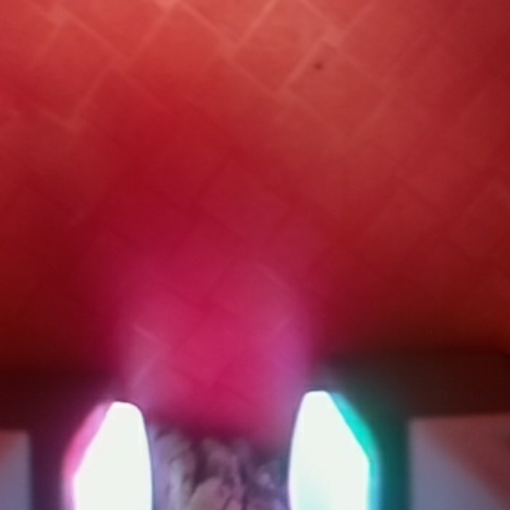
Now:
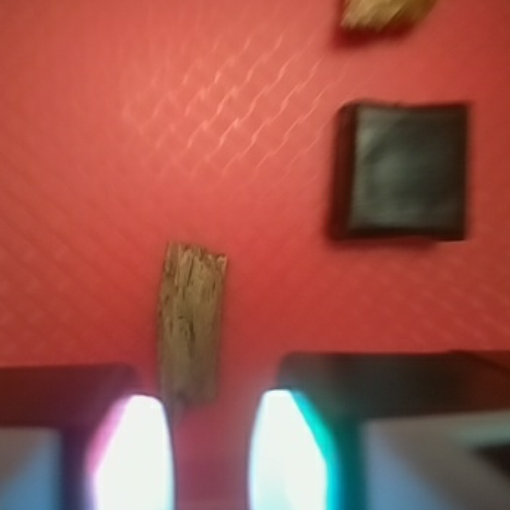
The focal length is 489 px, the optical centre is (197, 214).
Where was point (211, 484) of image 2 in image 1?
out of view
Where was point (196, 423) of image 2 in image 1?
out of view
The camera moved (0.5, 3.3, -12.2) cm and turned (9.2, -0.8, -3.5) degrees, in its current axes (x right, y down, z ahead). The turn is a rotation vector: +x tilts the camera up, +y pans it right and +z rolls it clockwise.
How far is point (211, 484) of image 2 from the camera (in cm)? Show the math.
Same point in image 1: out of view, so can't triangulate
Depth by eye ≈ 17.0 cm
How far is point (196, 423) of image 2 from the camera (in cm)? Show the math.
Same point in image 1: out of view, so can't triangulate
Depth by eye ≈ 17.3 cm
